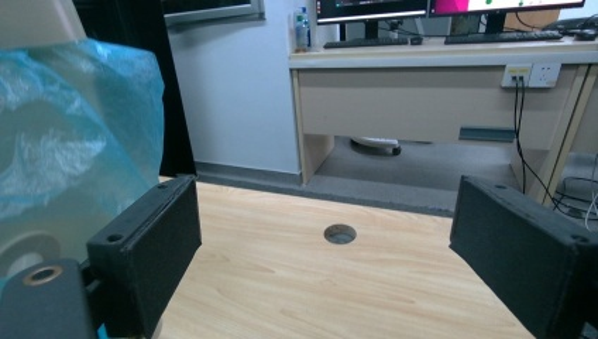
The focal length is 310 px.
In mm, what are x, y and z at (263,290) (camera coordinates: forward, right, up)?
(385, -44, -152)

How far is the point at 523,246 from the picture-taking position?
72 millimetres

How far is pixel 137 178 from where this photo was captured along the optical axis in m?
0.17

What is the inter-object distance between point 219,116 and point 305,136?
535mm

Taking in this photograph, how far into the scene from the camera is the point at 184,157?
1.73 m

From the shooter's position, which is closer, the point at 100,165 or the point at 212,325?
the point at 100,165

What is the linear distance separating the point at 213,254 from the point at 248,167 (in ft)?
4.87

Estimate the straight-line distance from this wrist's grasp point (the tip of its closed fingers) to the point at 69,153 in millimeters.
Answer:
114

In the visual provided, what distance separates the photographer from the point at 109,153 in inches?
5.87

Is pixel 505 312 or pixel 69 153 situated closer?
pixel 69 153

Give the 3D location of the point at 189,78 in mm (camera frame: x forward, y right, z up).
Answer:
(1777, -630, 529)

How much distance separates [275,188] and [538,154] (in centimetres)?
128.8

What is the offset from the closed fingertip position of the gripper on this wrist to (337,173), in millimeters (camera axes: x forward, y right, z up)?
(1789, 237, -16)

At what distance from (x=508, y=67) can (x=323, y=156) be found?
1126 mm

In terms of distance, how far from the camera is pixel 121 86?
0.17 meters

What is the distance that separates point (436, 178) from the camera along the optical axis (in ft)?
5.70

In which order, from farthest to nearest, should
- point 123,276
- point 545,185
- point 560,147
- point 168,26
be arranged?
point 168,26, point 545,185, point 560,147, point 123,276

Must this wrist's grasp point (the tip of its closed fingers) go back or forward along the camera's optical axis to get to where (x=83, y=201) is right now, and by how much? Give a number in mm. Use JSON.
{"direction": "forward", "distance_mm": 26}

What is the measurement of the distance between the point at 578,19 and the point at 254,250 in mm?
1822

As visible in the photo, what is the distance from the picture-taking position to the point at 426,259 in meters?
0.41

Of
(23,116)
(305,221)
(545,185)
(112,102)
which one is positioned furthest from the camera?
(545,185)

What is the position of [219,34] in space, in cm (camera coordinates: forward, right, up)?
(157.7, -40.7, 69.5)

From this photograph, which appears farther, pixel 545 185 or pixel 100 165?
pixel 545 185

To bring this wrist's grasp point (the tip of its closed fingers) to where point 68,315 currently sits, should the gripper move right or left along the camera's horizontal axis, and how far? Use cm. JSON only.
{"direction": "left", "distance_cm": 4.5}

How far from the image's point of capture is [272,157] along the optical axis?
5.938ft

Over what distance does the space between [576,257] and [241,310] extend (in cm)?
35.5

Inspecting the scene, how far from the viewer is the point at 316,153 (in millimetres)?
1923
